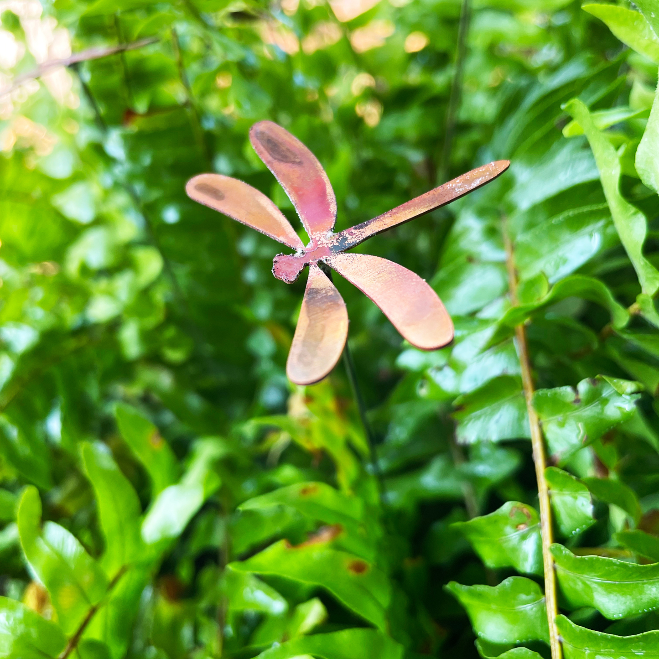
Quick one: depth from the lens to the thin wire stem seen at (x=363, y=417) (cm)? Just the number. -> 23.6
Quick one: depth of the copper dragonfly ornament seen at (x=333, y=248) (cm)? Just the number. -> 19.8
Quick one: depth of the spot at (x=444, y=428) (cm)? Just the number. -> 33.2
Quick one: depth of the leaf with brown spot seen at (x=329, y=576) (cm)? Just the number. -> 23.9
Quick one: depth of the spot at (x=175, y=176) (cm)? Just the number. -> 32.5
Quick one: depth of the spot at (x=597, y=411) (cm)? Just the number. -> 22.4
